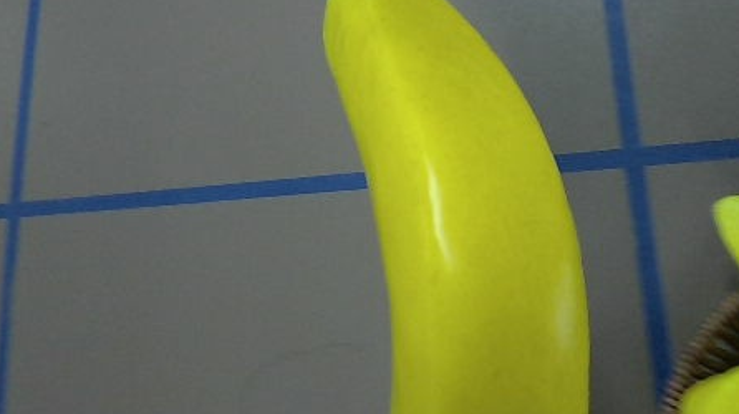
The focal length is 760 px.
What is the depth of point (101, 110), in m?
0.509
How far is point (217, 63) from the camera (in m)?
0.492
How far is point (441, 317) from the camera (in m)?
0.142
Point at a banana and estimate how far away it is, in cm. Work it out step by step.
Position in the image: (468, 189)
Edge pixels: (381, 241), (571, 212)
Size in pixels = sqrt((571 - 381)^2 + (241 - 212)^2) = 192 px
Physical size: about 4.0 cm
Distance from the camera = focal length * physical size / size in pixels = 760 * 4.0 / 192 = 15.8 cm
